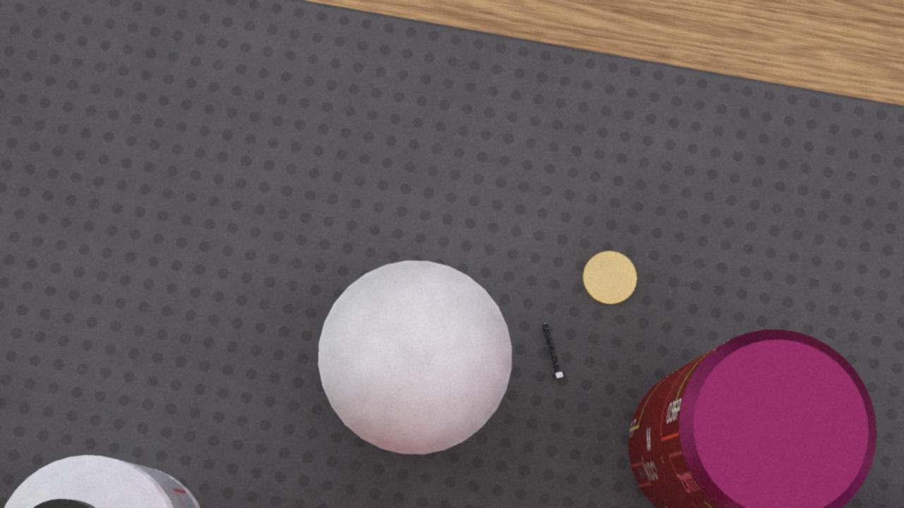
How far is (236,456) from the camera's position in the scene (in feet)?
2.024

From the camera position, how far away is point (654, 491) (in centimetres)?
58.9

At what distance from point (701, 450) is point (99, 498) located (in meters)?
0.198

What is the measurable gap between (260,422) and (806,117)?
262 mm

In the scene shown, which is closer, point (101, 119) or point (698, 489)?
point (698, 489)

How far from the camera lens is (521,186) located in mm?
641

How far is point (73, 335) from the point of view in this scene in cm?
62.3

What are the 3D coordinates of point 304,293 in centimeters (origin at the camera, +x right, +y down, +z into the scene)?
(-6.0, 1.6, 63.0)

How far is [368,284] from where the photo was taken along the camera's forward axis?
1.877ft

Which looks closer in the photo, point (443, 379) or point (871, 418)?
point (871, 418)

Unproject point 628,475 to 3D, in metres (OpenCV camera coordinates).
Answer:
(0.072, 0.090, 0.621)

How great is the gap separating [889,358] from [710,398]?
6.29 inches

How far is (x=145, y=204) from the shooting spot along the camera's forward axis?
0.634m

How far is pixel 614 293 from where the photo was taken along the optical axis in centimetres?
63.2

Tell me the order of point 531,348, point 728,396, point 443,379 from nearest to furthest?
point 728,396
point 443,379
point 531,348

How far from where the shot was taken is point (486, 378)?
0.565 m

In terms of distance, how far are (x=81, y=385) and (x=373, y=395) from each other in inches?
5.37

